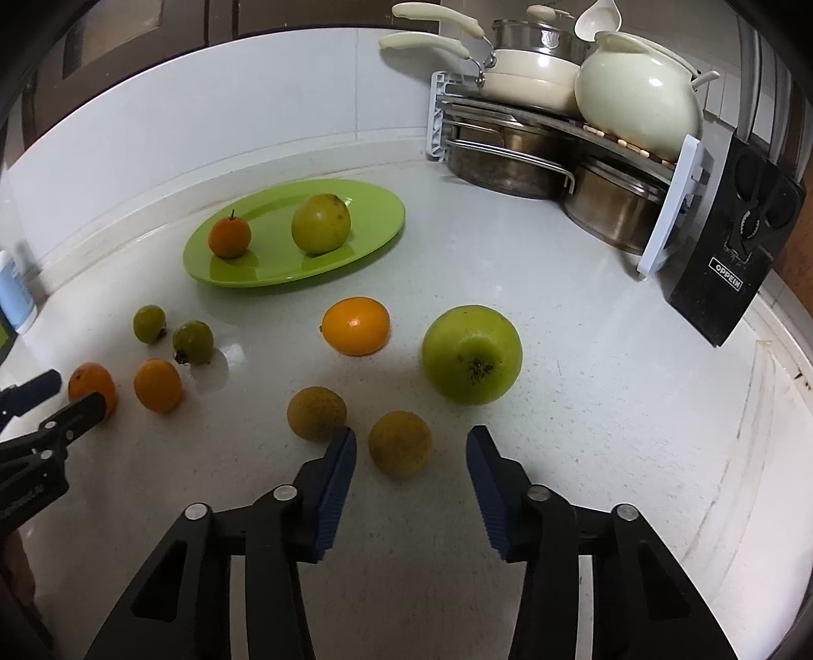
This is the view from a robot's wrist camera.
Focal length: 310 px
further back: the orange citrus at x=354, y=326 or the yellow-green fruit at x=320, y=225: the yellow-green fruit
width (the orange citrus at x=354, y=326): 3.8 cm
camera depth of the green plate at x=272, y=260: 24.0 cm
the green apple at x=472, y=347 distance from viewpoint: 13.5 cm
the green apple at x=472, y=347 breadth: 4.7 cm
